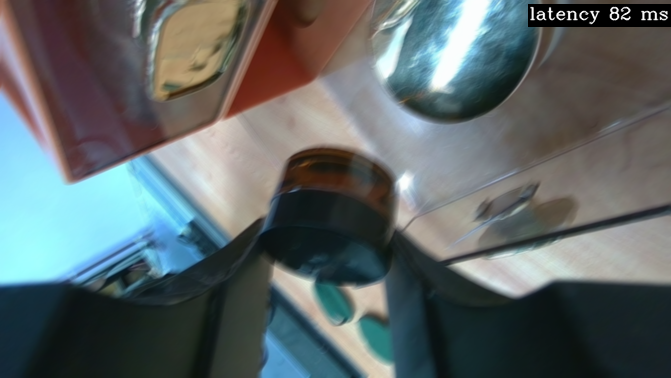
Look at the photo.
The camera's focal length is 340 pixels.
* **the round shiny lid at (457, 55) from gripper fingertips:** 3 inches
